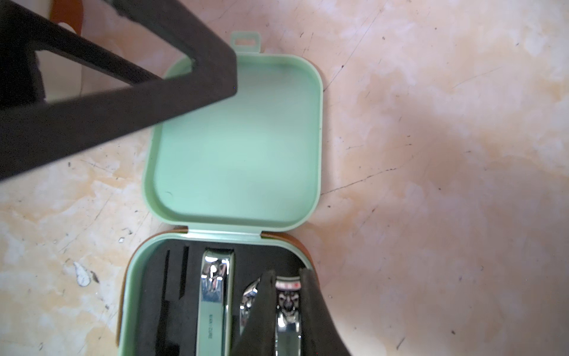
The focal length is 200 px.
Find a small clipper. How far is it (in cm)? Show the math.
Position in the image: (216, 283)
Edges: (199, 302), (230, 304)
Size in the image = sqrt((230 - 199)**2 + (304 - 302)**2) = 31 px
Physical size ~ 1.9 cm
Distance from the camera = focal length * physical size / size in the image = 200 * 1.9 / 31 = 12.3 cm
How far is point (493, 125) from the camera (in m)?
0.139
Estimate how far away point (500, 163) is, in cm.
13.6
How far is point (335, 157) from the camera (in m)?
0.137
